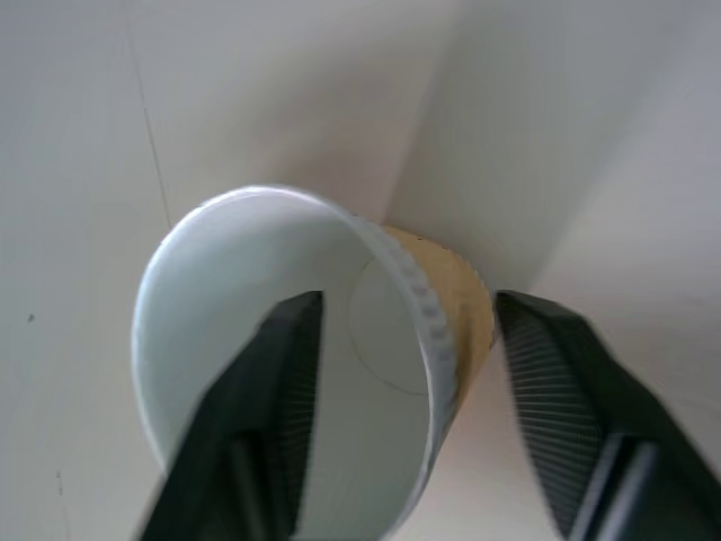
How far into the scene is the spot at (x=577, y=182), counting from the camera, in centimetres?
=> roughly 13.4 cm
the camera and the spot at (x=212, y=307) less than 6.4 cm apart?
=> no
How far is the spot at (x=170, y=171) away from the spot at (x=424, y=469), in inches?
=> roughly 7.8 in
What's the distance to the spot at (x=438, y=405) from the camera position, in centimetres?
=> roughly 7.9 cm
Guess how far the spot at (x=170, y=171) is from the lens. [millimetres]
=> roughly 224 mm
